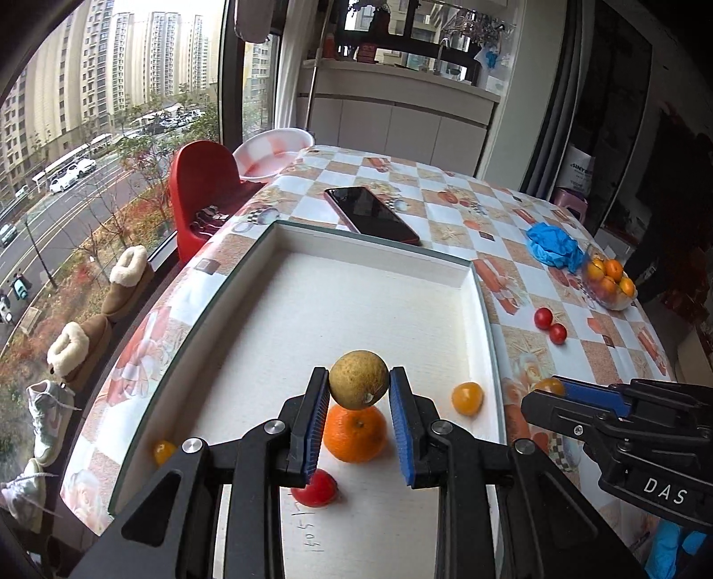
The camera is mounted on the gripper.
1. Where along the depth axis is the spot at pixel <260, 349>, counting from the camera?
The estimated depth of the spot at pixel <260, 349> from the camera is 19.7 cm.
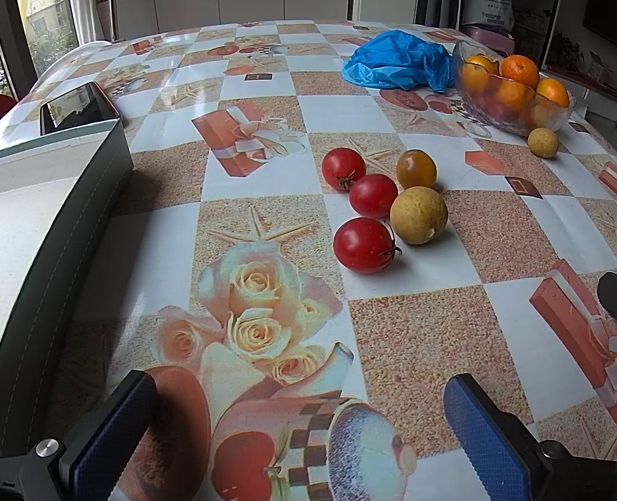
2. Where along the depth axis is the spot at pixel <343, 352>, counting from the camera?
The estimated depth of the spot at pixel <343, 352> from the camera is 12.2 cm.
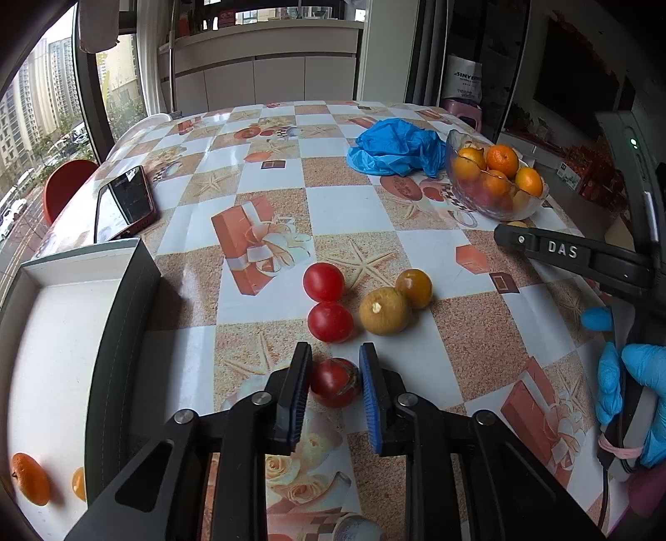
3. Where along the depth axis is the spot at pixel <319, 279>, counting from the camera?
The estimated depth of the spot at pixel <319, 279> from the camera is 13.8 cm.
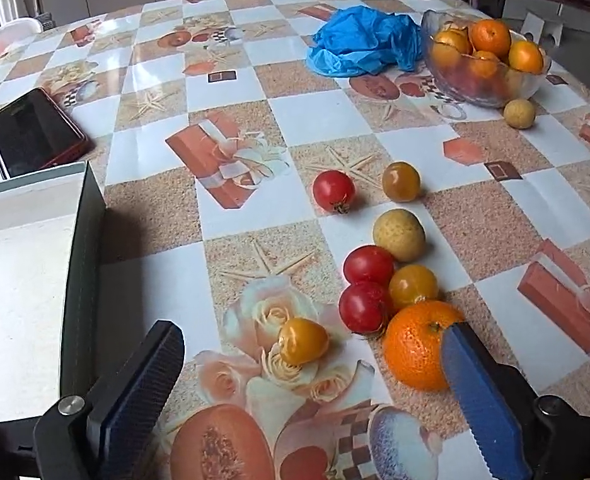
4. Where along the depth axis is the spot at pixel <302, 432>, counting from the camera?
The estimated depth of the spot at pixel <302, 432> from the camera is 14.5 cm.
